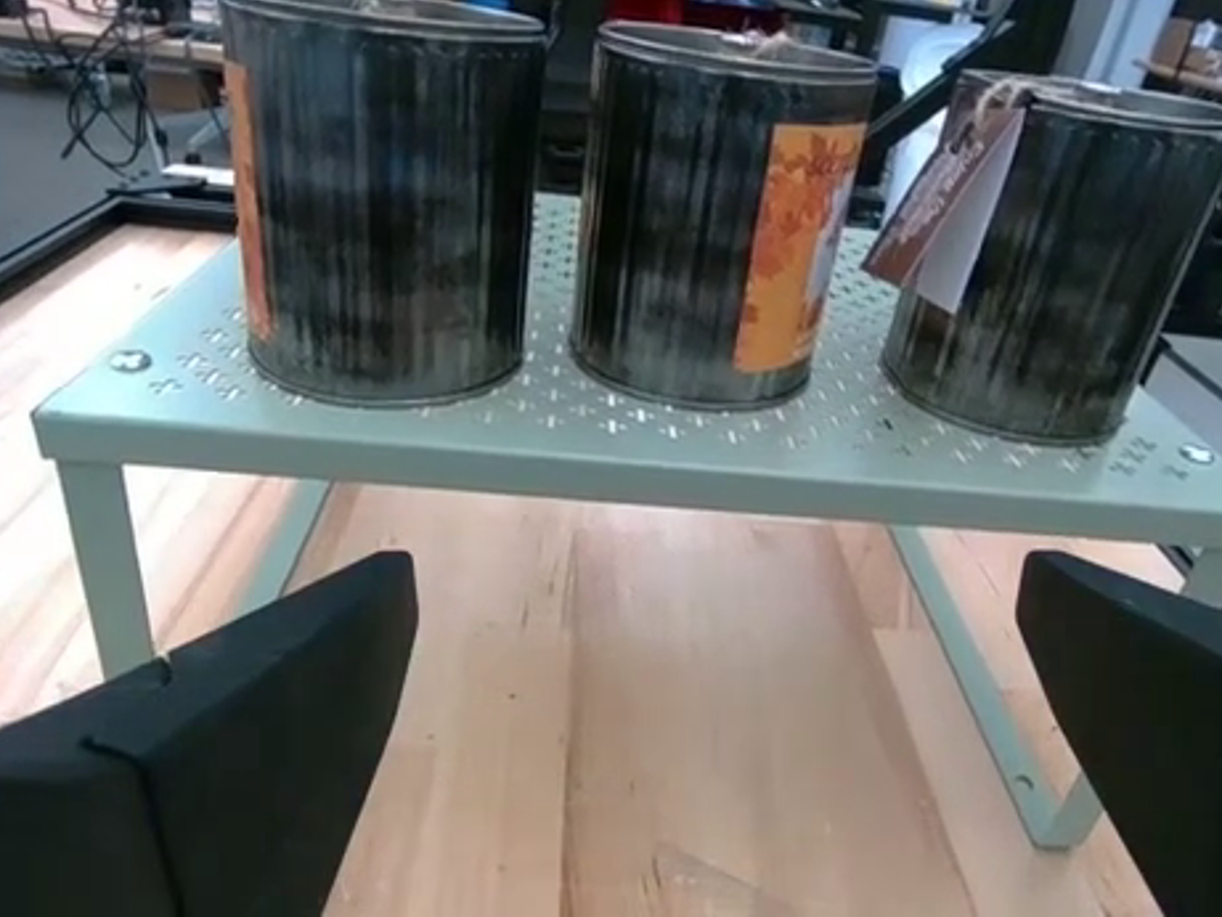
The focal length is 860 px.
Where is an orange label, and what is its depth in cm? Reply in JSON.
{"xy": [815, 149], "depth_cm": 21.1}
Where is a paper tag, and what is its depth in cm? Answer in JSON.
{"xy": [921, 258], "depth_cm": 24.2}
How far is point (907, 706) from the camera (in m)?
0.381
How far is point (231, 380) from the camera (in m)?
0.226
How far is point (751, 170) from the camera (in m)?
0.209
